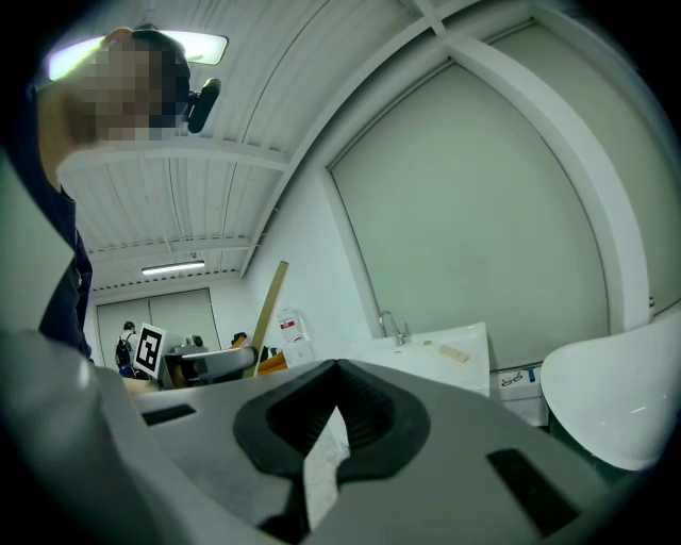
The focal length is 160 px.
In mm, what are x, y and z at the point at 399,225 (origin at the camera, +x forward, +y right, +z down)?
(1104, 438, -346)

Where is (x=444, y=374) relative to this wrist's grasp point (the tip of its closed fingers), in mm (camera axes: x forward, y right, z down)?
(432, 448, 374)

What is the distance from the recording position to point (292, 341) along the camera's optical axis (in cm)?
180.6

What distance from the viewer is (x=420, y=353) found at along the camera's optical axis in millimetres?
785

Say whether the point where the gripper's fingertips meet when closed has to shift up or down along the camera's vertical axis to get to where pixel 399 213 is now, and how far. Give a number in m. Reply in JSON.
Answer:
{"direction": "up", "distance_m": 0.485}

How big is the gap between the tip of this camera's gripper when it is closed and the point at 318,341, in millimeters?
1764

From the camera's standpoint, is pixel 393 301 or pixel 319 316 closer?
pixel 393 301

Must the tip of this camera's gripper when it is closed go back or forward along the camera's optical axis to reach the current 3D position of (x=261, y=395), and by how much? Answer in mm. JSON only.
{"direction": "back", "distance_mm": 50}

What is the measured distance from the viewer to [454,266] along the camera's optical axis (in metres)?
0.86

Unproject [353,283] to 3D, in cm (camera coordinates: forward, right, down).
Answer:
(124.8, 11.3, 8.7)

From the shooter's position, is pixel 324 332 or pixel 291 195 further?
pixel 291 195

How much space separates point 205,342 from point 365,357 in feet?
13.60

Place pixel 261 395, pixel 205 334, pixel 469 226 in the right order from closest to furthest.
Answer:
pixel 261 395, pixel 469 226, pixel 205 334

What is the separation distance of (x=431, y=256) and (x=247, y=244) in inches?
119.33

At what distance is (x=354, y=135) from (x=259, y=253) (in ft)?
8.59

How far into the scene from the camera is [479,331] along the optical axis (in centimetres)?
64.4

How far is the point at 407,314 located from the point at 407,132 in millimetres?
1391

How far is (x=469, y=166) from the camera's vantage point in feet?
2.32

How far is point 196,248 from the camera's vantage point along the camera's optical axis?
2214 millimetres

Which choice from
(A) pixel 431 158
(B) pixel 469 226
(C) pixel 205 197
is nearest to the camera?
(B) pixel 469 226

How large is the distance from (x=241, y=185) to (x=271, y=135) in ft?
2.51

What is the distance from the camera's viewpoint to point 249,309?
154.20 inches

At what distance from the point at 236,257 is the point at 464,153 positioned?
13.660 feet

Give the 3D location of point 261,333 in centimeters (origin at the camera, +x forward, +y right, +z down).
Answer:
(19.0, -10.2, 8.0)

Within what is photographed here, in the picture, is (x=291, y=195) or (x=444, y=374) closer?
(x=444, y=374)

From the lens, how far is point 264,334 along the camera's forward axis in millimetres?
190

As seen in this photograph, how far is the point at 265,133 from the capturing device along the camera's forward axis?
1204 millimetres
